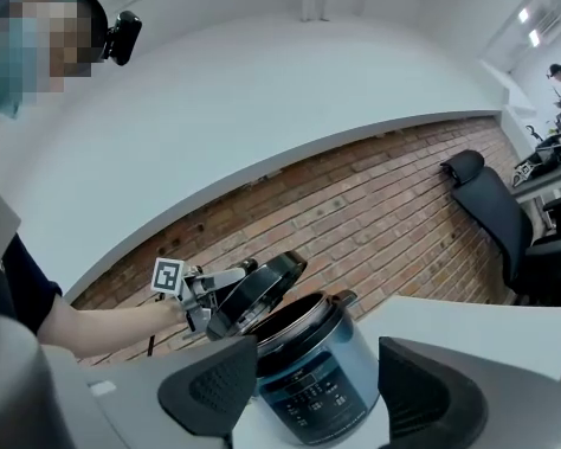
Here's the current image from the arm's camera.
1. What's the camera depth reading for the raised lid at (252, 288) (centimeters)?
Roughly 24.6 cm
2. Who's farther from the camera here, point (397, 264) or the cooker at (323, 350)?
Point (397, 264)
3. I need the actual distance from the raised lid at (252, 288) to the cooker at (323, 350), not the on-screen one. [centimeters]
Roughly 12.9 cm
